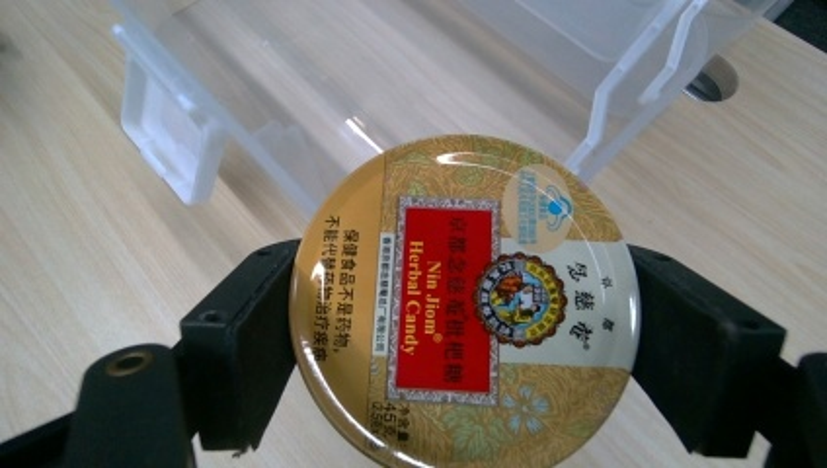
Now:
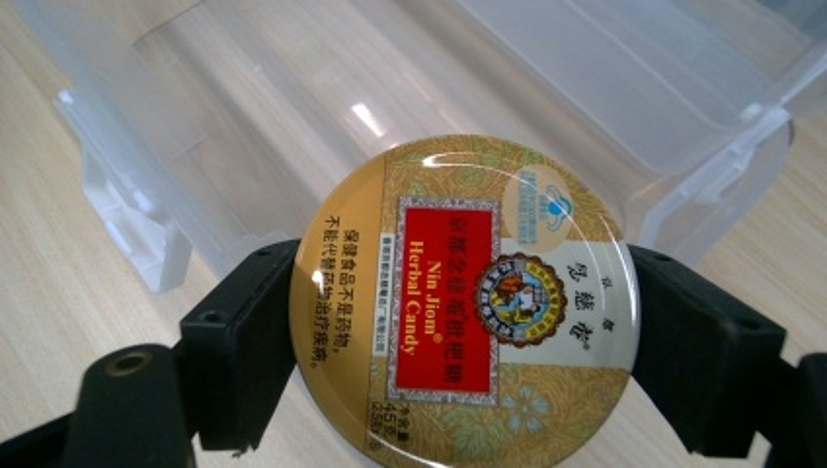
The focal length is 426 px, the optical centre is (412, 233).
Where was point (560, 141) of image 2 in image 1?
[535, 95]
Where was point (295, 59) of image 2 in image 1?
[299, 36]
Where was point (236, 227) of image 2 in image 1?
[251, 173]
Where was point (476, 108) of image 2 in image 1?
[460, 71]
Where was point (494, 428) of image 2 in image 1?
moved
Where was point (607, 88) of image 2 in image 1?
[574, 52]
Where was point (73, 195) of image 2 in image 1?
[103, 153]
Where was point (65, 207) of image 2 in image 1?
[97, 163]
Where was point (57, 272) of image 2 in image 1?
[90, 216]
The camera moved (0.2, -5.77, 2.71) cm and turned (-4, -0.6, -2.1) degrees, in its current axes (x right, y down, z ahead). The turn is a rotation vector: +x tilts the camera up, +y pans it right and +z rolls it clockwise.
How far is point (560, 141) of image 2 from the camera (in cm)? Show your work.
In image 1: (535, 95)
Lens distortion: small
With the camera's turn undone = (535, 95) rotated by (4, 0.6, 2.1) degrees = (549, 66)
Disparity in y = 66 − 141 = -75 px
Pixels from centre = 66 − 233 = -167 px
Depth = (focal length × move down − pixels from centre × move ahead) ÷ disparity = (426 × (-5.77) − (-167) × 2.71) ÷ (-75) = (-2458.02 − (-452.57)) ÷ (-75) = -2005.45 ÷ (-75) = 26.7 cm
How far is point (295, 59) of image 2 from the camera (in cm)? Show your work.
In image 1: (299, 36)
Lens distortion: small
With the camera's turn undone = (299, 36) rotated by (4, 0.6, 2.1) degrees = (308, -5)
Disparity in y = -5 − 59 = -64 px
Pixels from centre = -5 − 233 = -238 px
Depth = (focal length × move down − pixels from centre × move ahead) ÷ disparity = (426 × (-5.77) − (-238) × 2.71) ÷ (-64) = (-2458.02 − (-644.98)) ÷ (-64) = -1813.04 ÷ (-64) = 28.3 cm
